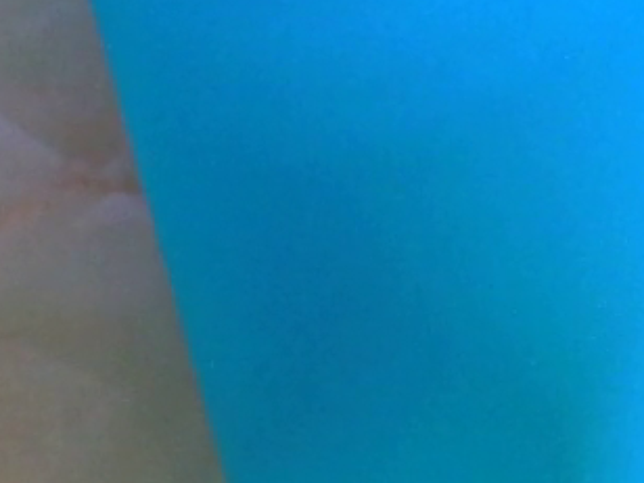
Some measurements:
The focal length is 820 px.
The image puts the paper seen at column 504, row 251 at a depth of 92 millimeters.
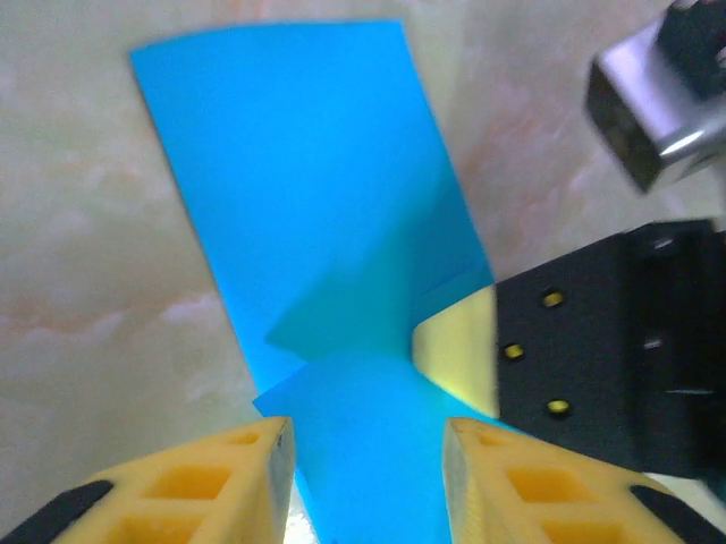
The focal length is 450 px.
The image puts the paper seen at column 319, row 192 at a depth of 147 millimeters.
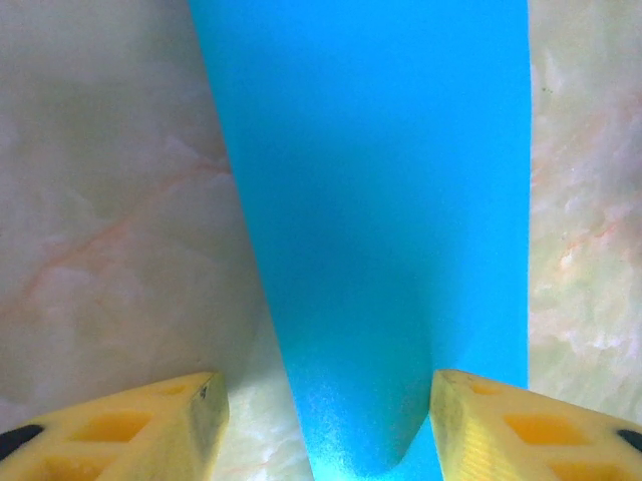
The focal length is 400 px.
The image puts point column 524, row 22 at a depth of 106 millimeters.
